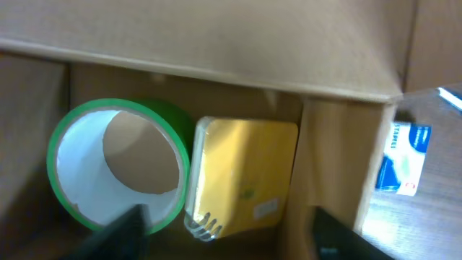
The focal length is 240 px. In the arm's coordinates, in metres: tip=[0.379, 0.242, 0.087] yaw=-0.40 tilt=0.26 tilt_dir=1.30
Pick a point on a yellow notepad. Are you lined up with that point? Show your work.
Yellow notepad: at (244, 148)
Going straight down, the gripper lands at: (232, 171)
Gap right in the picture: about 0.007 m
Gap up in the picture: about 0.013 m
Picture right, in the arm's axes = (cos(yaw), sin(yaw)) = (cos(-0.40), sin(-0.40)) = (0.921, -0.389)
Picture up, in the arm's axes = (-sin(yaw), cos(yaw)) = (0.389, 0.921)
Move = gap right * picture right + gap up * picture up = 0.007 * (0.921, -0.389) + 0.013 * (0.389, 0.921) = (0.012, 0.009) m
New position = tip + move = (0.379, 0.242) + (0.012, 0.009) = (0.391, 0.251) m
Distance to move = sqrt(0.012^2 + 0.009^2) = 0.015 m
Lined up (within 0.02 m)? 0.015 < 0.02, so yes
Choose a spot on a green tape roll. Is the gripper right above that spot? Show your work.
Green tape roll: at (95, 197)
Going straight down, the gripper lands at: (232, 171)
Gap right in the picture: about -0.099 m
Gap up in the picture: about -0.028 m
Picture right, in the arm's axes = (cos(yaw), sin(yaw)) = (cos(-0.40), sin(-0.40)) = (0.921, -0.389)
Picture up, in the arm's axes = (-sin(yaw), cos(yaw)) = (0.389, 0.921)
Move = gap right * picture right + gap up * picture up = -0.099 * (0.921, -0.389) + (-0.028) * (0.389, 0.921) = (-0.102, 0.013) m
New position = tip + move = (0.379, 0.242) + (-0.102, 0.013) = (0.277, 0.255) m
Distance to move = sqrt((-0.102)^2 + 0.013^2) = 0.103 m
Lined up (within 0.02 m)? 0.103 >= 0.02, so no
